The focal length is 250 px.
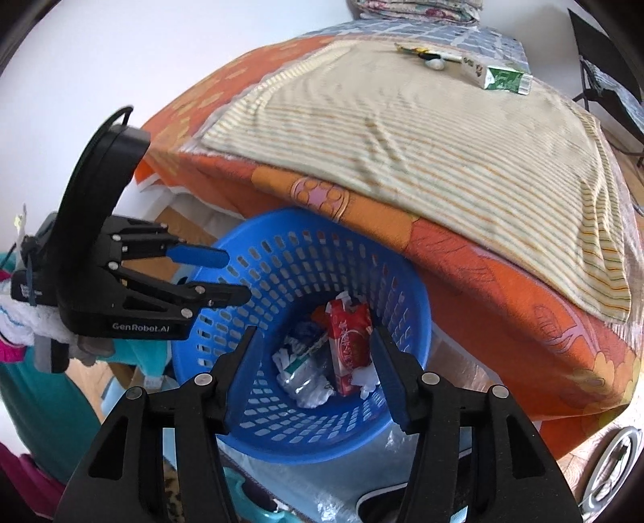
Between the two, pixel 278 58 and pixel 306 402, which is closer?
pixel 306 402

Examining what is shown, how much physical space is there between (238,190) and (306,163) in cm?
14.4

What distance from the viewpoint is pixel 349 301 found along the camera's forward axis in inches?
15.01

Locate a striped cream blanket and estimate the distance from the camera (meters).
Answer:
(442, 133), 0.189 meters

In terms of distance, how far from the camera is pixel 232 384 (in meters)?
0.073

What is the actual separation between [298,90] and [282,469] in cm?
61.7

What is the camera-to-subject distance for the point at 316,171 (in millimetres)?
202

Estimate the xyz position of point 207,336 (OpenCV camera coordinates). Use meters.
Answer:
(-0.131, 0.082, 0.269)

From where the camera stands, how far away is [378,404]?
19.5cm

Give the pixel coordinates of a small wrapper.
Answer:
(426, 54)

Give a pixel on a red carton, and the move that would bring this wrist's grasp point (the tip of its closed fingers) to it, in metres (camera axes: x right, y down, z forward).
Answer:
(350,345), offset (0.047, 0.077, 0.216)

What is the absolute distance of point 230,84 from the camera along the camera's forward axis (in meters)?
0.439

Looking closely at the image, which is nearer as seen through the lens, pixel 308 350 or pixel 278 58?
pixel 308 350

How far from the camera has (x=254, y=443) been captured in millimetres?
166

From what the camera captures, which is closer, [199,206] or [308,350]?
[308,350]

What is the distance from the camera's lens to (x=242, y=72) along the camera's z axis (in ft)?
1.583

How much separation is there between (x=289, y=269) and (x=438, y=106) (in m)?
0.287

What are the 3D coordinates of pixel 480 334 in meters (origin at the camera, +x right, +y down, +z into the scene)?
(0.160, 0.065, 0.198)

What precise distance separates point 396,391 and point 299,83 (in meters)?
0.390

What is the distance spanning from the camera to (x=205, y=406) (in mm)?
65

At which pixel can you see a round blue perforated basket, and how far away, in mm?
(281, 257), 324 mm

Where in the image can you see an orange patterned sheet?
[483, 257]
